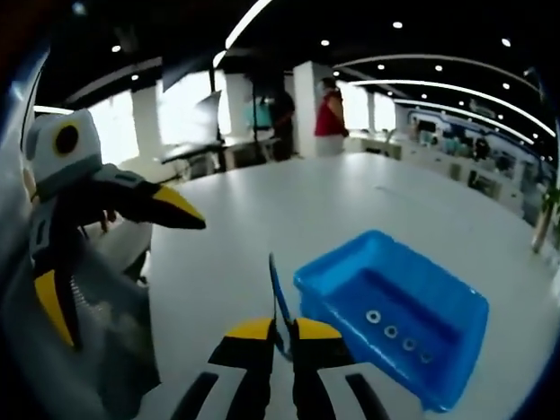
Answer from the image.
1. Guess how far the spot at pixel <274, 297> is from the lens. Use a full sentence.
In this image, the depth of the spot at pixel <274, 297> is roughly 18.4 cm.
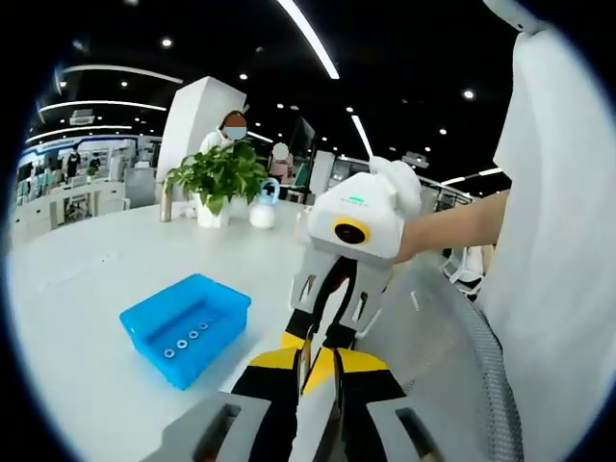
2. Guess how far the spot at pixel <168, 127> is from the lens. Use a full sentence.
In this image, the depth of the spot at pixel <168, 127> is roughly 204.6 cm.
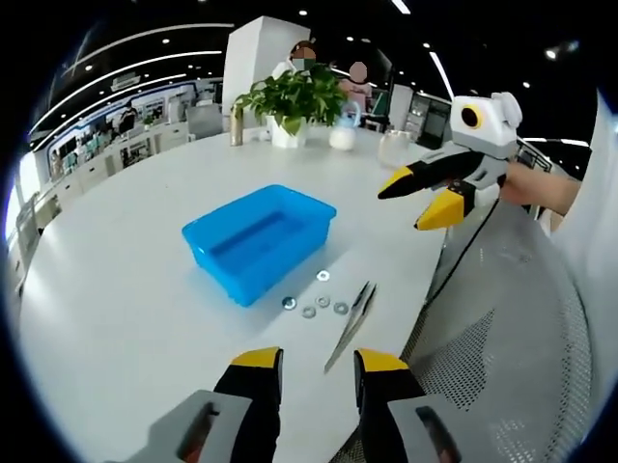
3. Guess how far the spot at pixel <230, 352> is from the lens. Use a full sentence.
In this image, the depth of the spot at pixel <230, 352> is roughly 16.4 cm.
